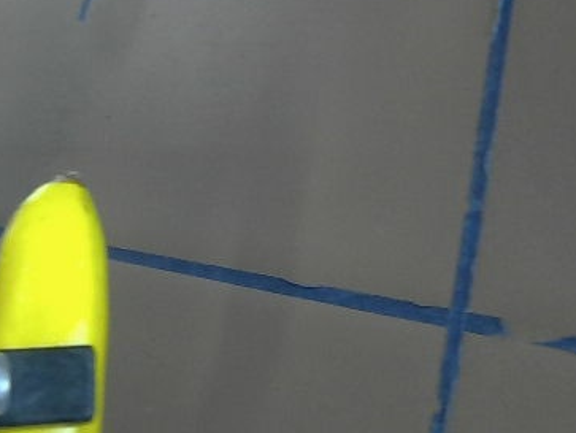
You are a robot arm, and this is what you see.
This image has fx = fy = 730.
Pixel (327,300) has a depth from the camera of 17 inches.
Measured point to point, pixel (403,343) and pixel (327,300) are 2 inches apart.
In the real scene, pixel (414,376) and pixel (69,121) are separated by 15 inches, point to point.
